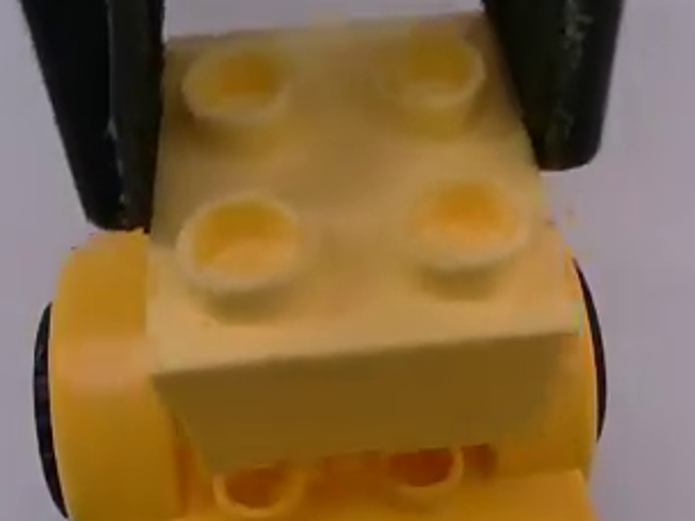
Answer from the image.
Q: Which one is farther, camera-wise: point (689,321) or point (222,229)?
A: point (689,321)
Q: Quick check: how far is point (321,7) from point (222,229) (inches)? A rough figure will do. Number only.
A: 5
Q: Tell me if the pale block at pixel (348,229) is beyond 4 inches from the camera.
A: No.
